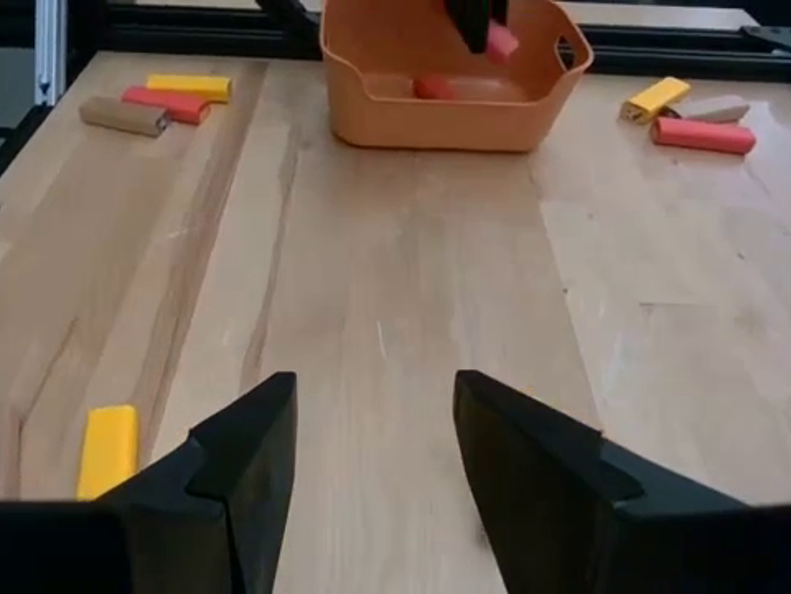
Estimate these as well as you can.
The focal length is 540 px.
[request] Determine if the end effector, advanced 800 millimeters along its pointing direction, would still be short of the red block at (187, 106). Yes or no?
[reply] no
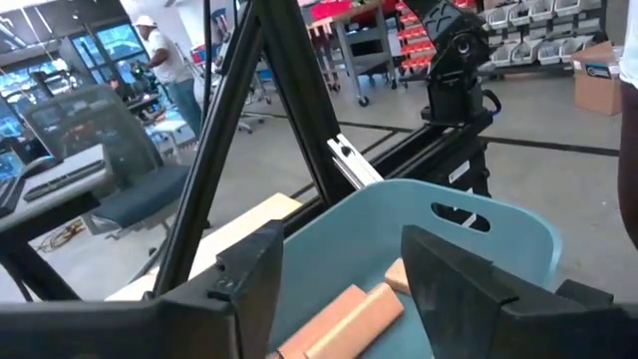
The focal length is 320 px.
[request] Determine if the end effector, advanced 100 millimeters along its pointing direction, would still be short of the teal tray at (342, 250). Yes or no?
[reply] yes
